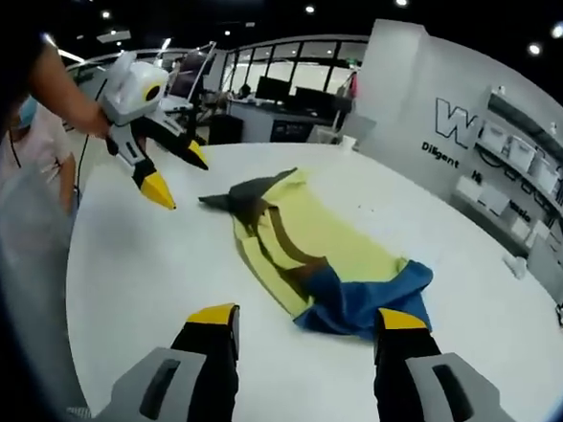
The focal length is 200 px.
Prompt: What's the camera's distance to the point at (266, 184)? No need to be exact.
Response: 15 in

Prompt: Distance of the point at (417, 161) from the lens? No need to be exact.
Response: 81 in

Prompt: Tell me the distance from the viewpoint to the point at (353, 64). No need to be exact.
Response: 107 in

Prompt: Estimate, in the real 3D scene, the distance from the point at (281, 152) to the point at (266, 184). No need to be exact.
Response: 14 in

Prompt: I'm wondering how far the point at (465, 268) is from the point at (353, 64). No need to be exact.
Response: 147 in

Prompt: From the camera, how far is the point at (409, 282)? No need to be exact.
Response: 9 in

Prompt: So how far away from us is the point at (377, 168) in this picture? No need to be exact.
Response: 33 in

